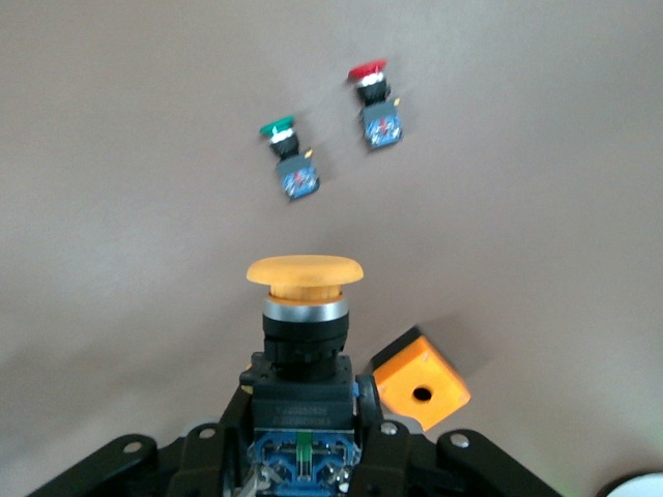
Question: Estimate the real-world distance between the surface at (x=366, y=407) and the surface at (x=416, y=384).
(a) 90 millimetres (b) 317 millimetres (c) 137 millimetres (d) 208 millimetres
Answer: (b) 317 millimetres

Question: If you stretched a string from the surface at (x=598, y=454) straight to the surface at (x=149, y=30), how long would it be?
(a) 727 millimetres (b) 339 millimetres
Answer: (a) 727 millimetres

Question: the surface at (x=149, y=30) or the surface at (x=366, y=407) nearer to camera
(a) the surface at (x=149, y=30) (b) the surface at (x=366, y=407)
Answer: (b) the surface at (x=366, y=407)

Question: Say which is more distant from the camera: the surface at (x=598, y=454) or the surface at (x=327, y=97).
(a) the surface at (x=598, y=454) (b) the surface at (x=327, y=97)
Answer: (a) the surface at (x=598, y=454)

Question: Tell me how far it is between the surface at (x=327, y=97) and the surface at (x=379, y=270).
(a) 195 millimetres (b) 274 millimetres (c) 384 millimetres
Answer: (a) 195 millimetres

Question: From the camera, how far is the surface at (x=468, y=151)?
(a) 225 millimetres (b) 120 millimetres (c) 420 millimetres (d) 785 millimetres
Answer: (c) 420 millimetres

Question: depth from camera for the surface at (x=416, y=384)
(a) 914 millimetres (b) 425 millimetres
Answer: (b) 425 millimetres

